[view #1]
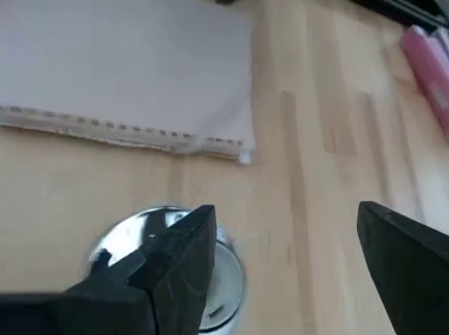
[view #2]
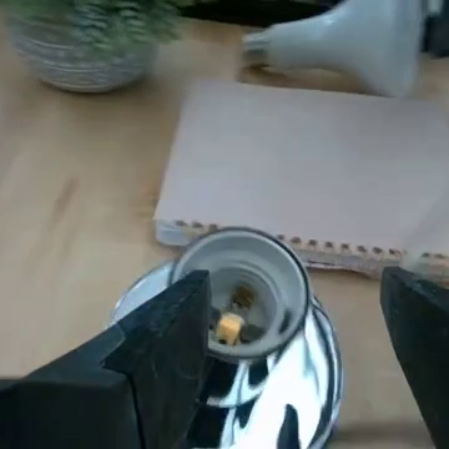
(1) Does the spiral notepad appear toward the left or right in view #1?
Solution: left
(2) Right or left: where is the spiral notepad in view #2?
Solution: right
